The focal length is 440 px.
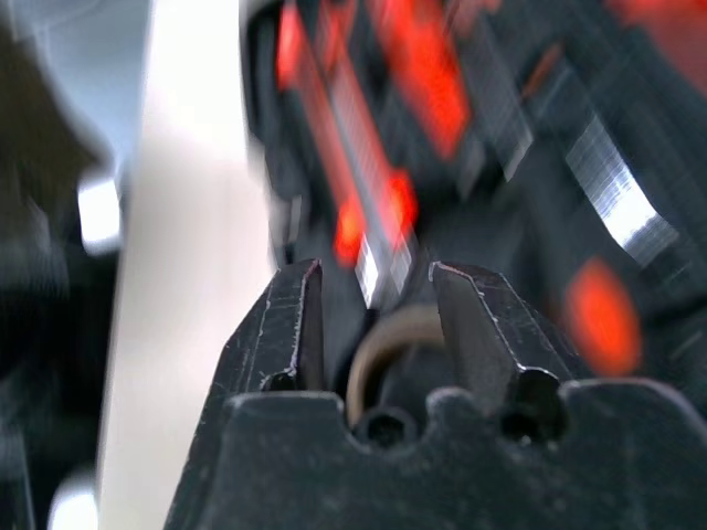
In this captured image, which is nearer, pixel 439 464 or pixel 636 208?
pixel 439 464

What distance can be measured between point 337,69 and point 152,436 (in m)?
0.168

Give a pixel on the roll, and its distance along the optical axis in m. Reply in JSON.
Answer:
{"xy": [388, 337], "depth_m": 0.154}

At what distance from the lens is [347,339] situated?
16.1 cm

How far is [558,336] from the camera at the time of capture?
71 millimetres

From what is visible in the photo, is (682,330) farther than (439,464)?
Yes

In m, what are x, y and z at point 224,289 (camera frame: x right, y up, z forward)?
(-0.051, -0.011, 0.180)

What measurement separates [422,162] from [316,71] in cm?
6.9

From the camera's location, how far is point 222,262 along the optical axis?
185 millimetres

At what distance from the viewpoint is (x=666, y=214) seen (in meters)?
0.139

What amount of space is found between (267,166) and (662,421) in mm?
177

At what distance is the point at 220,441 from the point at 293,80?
0.170 meters

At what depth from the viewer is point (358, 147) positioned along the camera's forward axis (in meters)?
0.174

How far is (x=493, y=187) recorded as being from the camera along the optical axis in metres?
0.167

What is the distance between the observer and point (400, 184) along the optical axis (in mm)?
165

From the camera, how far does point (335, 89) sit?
18.7 cm

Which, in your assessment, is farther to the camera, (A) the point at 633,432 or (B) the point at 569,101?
(B) the point at 569,101

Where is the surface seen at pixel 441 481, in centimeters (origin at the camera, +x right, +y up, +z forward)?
(1.1, -2.5, 5.0)
